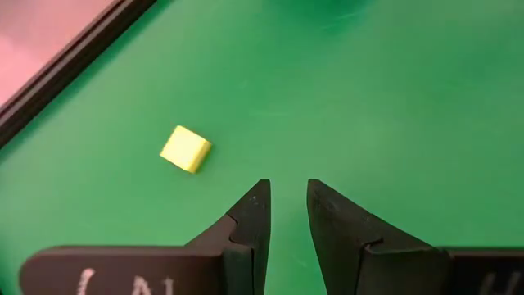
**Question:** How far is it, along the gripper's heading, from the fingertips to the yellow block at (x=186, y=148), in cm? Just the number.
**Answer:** 10.6

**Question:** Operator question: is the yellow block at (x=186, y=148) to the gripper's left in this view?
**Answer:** Yes.

